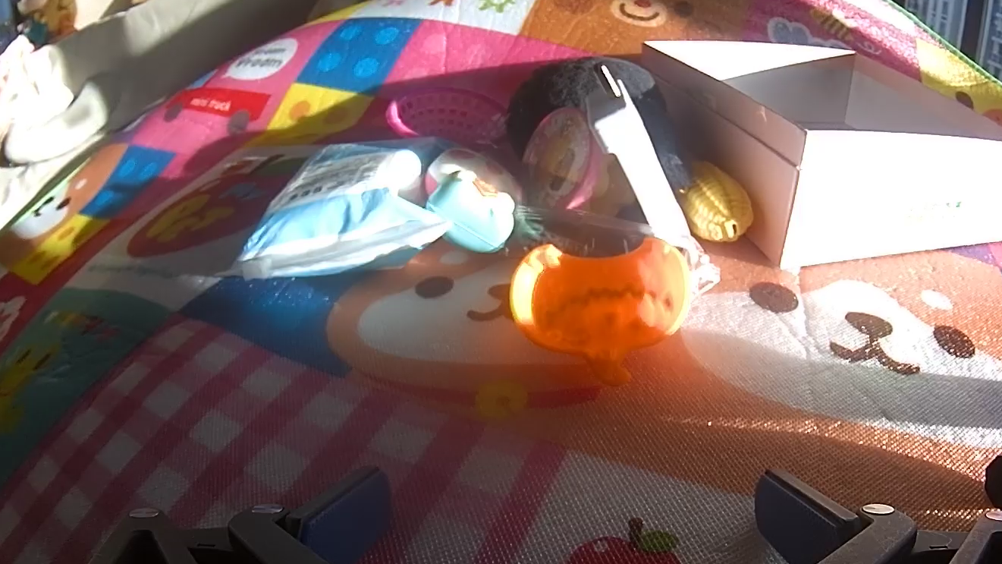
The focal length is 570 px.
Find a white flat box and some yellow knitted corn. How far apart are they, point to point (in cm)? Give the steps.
White flat box: at (639, 165), depth ≈ 21.8 cm
Yellow knitted corn: at (719, 203), depth ≈ 24.7 cm
Gap across the image ≈ 4.1 cm
Depth gap = 24.7 - 21.8 = 2.9 cm
Total distance = √(gap across the image² + depth gap²) = √(4.1² + 2.9²) = 5.0 cm
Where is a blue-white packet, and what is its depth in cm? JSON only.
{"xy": [343, 210], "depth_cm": 21.4}
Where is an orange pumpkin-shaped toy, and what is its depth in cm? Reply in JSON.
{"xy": [601, 301], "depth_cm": 18.8}
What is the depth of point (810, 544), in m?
0.10
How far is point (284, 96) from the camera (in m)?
0.45
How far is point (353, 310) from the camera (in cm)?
22.3
